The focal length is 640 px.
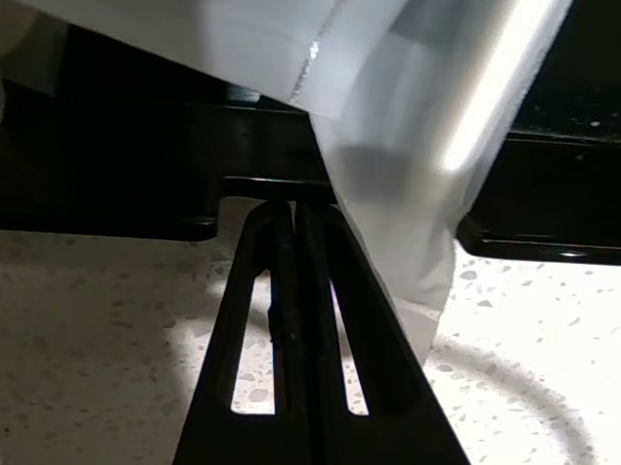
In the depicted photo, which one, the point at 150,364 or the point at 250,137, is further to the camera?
the point at 150,364

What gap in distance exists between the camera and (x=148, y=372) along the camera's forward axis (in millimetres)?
178

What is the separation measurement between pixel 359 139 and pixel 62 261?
8.5 centimetres

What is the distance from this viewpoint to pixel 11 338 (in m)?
0.16

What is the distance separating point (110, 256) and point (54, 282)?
0.02 meters

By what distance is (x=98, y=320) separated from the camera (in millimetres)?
166

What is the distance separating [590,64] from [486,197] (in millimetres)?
45

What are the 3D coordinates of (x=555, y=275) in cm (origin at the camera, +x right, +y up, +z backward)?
(6.6, -1.2, -18.2)

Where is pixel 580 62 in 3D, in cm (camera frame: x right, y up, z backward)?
(5.8, 3.7, -14.6)

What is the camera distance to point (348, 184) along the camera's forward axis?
11.3 cm

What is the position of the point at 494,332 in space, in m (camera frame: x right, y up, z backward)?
(0.052, -0.029, -0.189)

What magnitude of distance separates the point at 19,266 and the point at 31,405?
0.05 metres

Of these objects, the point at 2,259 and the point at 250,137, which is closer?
the point at 250,137

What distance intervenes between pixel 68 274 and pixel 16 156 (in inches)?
2.18

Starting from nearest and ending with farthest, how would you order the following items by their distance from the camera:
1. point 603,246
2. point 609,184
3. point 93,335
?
point 603,246 → point 609,184 → point 93,335

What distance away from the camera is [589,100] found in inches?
5.93

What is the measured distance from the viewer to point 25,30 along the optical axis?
0.12 m

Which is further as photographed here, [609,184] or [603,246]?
[609,184]

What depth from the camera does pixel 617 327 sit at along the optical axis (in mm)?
195

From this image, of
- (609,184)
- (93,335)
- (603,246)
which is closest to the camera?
(603,246)

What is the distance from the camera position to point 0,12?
0.360ft

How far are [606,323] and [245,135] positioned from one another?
127 millimetres

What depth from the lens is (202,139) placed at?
0.406ft
